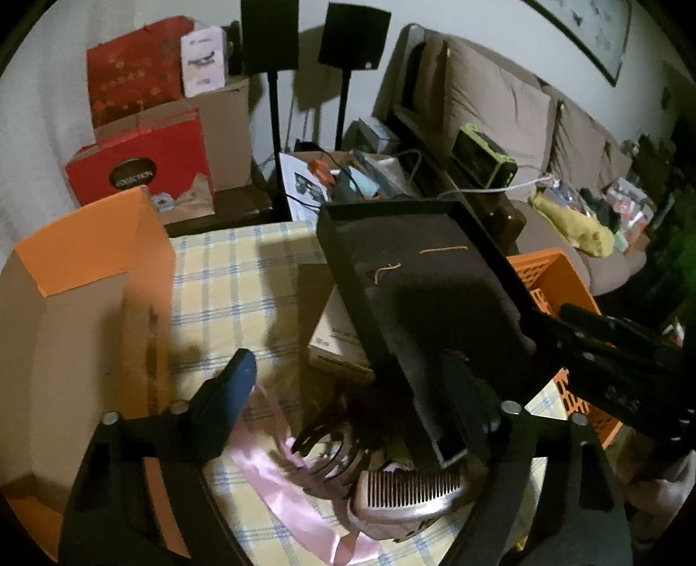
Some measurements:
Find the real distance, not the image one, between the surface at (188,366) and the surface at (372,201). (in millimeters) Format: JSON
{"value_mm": 200}

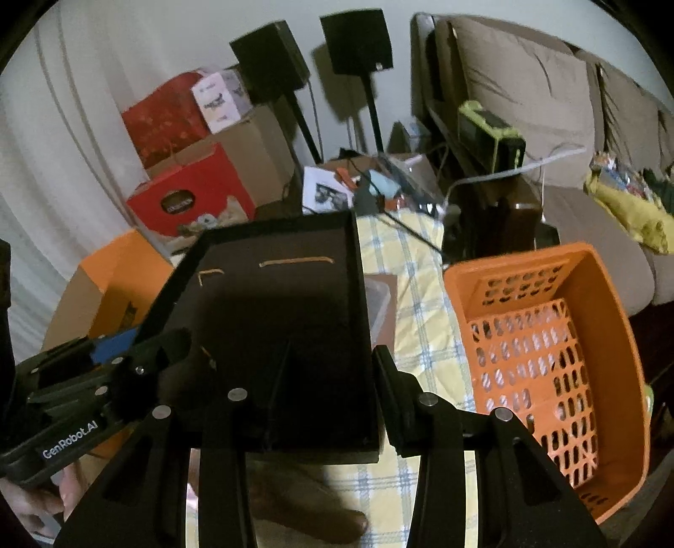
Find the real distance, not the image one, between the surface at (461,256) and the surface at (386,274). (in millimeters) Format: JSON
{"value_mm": 263}

